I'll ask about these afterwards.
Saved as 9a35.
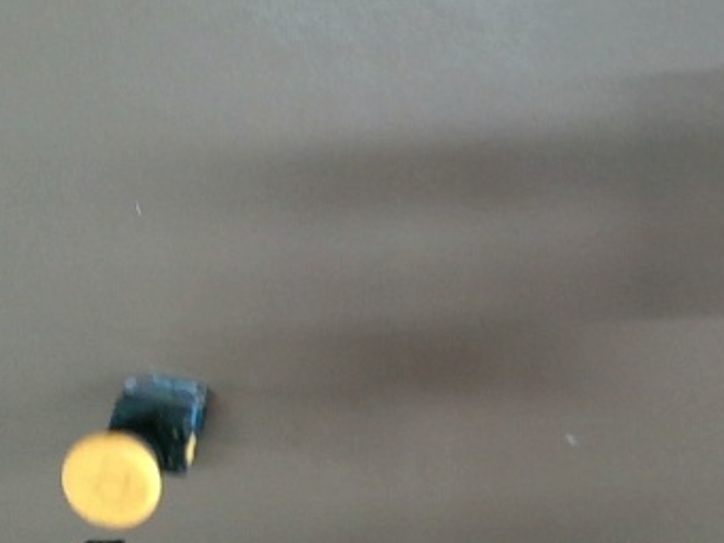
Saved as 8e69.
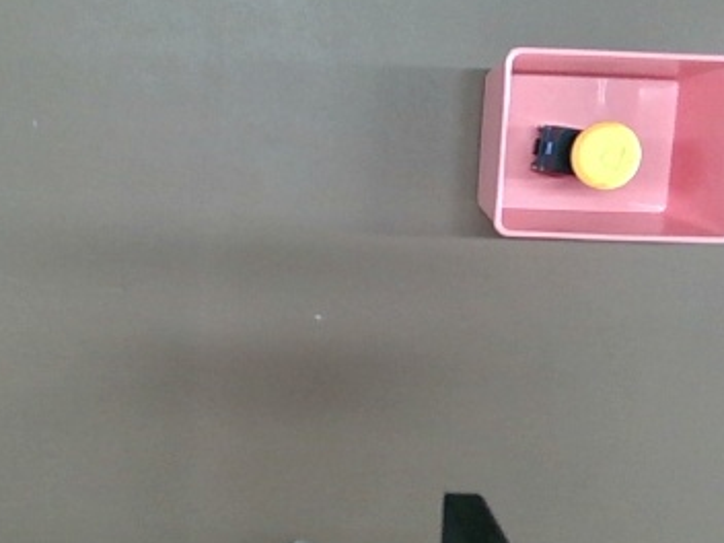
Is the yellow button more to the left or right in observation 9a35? left
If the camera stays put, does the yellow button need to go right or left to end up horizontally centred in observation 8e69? left
